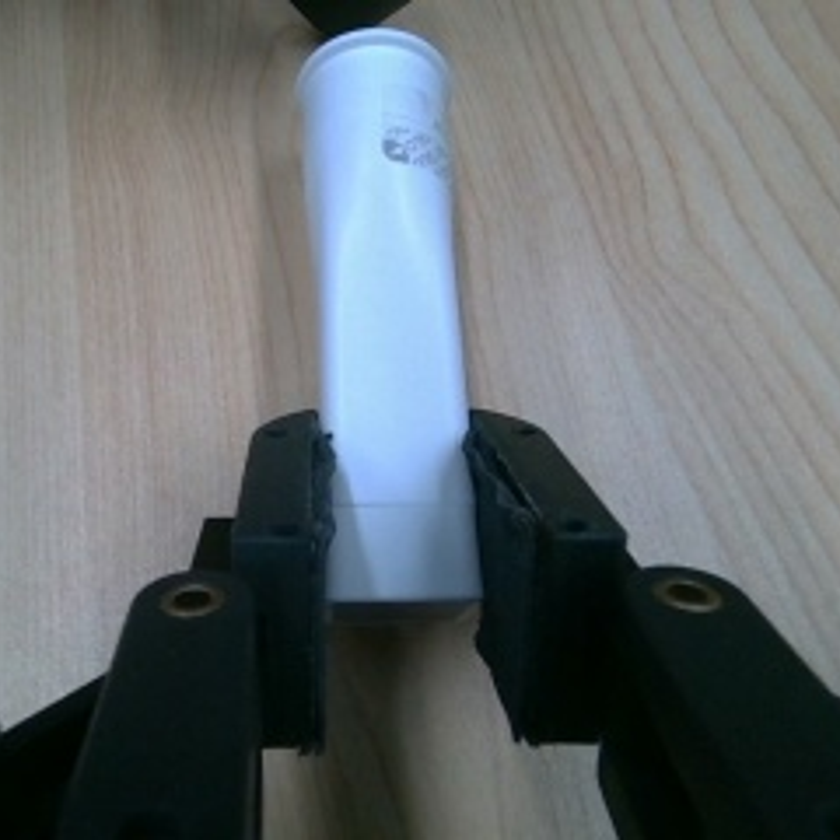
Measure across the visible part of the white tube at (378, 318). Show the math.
Physical size ≈ 1.7 cm
Endpoints: (319, 322), (456, 314)
Size in pixels = √((456 - 319)² + (322 - 314)²) = 137 px
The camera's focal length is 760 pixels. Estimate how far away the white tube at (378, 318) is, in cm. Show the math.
Distance from the camera = focal length × physical size / size in pixels = 760 × 1.7 / 137 = 9.4 cm
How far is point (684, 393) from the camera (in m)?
0.123
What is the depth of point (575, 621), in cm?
7.2
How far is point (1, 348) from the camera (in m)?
0.122
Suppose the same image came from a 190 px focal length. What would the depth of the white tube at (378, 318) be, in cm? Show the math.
Distance from the camera = focal length × physical size / size in pixels = 190 × 1.7 / 137 = 2.4 cm
